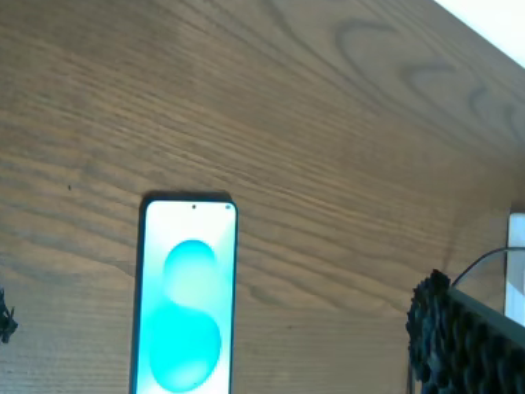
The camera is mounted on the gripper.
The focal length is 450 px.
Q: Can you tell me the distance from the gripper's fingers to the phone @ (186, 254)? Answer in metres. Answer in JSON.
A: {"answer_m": 0.213}
